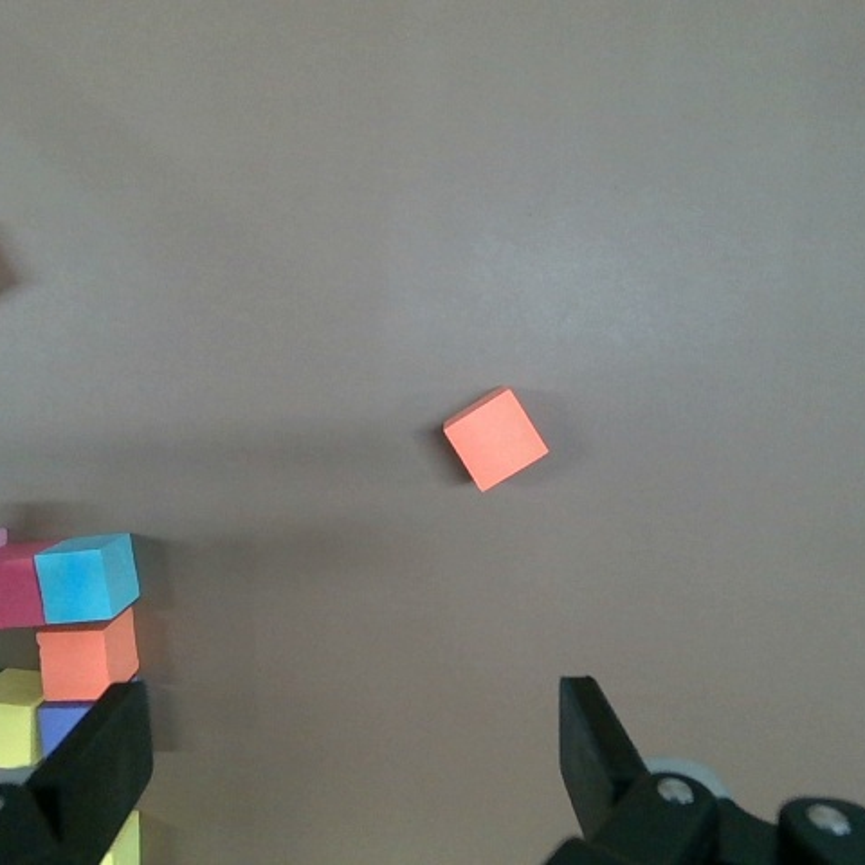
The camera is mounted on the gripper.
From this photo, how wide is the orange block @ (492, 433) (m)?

0.061

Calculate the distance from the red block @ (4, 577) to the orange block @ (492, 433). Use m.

0.421

